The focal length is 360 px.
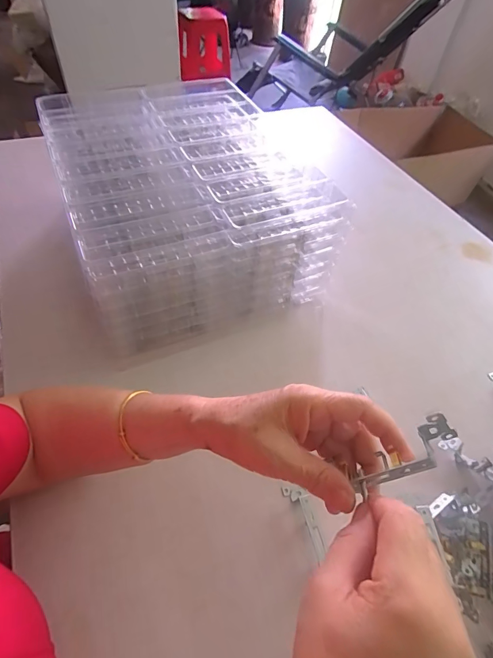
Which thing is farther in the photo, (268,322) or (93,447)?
(268,322)

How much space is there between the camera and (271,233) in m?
0.47

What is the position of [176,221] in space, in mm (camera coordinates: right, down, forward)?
(-87, -135, 451)

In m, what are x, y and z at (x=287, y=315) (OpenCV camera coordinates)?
(0.065, -0.024, 0.580)

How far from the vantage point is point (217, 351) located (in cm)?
54.5

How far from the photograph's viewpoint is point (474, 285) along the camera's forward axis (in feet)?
2.21

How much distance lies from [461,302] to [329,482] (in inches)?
20.75

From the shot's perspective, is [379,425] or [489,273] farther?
[489,273]

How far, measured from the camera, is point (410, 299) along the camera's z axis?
64.3cm

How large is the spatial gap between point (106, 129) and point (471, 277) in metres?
0.71

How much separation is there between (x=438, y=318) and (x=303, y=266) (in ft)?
0.87

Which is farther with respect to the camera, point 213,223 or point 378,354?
point 378,354

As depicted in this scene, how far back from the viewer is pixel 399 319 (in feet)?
1.99

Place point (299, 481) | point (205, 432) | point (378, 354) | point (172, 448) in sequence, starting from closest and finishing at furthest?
point (299, 481)
point (205, 432)
point (172, 448)
point (378, 354)

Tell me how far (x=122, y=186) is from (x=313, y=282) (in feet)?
1.01

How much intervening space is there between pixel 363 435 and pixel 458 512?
216 mm

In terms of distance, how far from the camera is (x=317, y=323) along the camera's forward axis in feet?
1.90

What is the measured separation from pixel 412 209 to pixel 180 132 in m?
0.53

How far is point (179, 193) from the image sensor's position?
0.48 metres

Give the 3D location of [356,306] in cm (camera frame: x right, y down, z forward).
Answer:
(18.6, -4.0, 61.5)

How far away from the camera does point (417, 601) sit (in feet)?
0.56

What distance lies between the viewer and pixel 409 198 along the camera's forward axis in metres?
0.84

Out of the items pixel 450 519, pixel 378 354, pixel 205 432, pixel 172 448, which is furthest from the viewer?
pixel 378 354
